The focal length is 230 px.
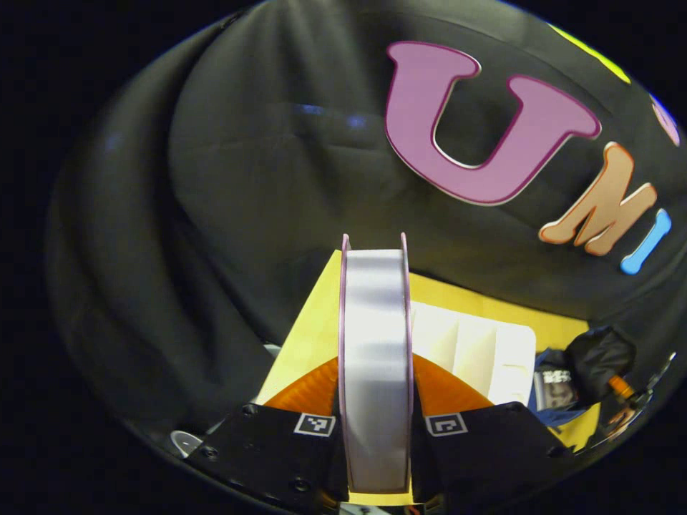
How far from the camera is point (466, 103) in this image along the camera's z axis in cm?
22.7

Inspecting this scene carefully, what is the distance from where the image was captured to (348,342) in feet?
0.34

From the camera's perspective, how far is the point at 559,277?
1.322ft

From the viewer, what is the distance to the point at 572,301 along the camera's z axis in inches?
16.87

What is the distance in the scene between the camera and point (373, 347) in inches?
3.98

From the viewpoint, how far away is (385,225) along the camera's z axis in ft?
1.63

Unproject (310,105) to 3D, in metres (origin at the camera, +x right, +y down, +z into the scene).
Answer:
(-0.073, -0.306, 0.322)

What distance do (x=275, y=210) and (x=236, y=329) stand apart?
44.3 centimetres

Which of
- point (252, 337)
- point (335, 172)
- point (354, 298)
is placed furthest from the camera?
point (252, 337)

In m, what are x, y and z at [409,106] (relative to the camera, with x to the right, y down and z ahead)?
(0.092, -0.273, 0.278)

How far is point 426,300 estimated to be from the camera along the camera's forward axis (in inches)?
22.87

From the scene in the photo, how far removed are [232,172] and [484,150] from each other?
1.544ft

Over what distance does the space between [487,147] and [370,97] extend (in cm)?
21.1

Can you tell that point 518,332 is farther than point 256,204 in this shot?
No

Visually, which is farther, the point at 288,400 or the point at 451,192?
the point at 451,192

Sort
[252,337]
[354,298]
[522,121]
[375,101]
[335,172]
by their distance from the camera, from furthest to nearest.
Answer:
[252,337]
[335,172]
[375,101]
[522,121]
[354,298]

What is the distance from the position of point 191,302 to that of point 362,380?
636 millimetres

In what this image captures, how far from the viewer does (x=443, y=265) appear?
542 mm

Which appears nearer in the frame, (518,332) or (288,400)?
(288,400)

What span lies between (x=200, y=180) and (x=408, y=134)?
1.438 feet

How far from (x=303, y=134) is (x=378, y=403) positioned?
17.78 inches

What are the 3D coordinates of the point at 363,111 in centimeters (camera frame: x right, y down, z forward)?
(2.1, -28.1, 31.3)

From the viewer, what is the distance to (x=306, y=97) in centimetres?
31.1
